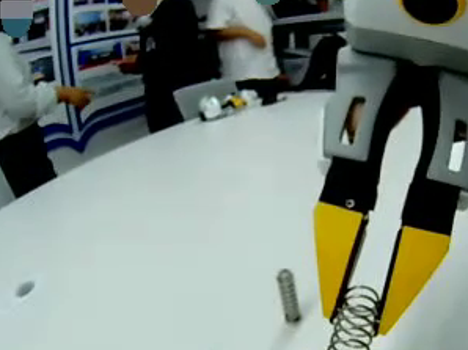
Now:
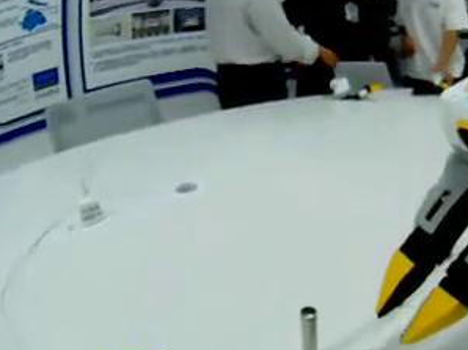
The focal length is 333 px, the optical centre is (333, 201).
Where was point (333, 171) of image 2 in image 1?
[167, 231]
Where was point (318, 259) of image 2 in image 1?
out of view
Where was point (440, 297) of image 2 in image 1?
moved
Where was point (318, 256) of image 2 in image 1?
out of view
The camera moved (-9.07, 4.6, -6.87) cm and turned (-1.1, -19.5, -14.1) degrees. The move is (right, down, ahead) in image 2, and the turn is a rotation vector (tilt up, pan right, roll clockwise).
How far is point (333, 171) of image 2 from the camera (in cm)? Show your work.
Match in image 1: (167, 231)
Lens distortion: too large to triangulate
Depth ≈ 59.9 cm
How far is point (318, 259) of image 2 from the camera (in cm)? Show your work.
Match in image 1: out of view, so can't triangulate
Depth ≈ 36.6 cm
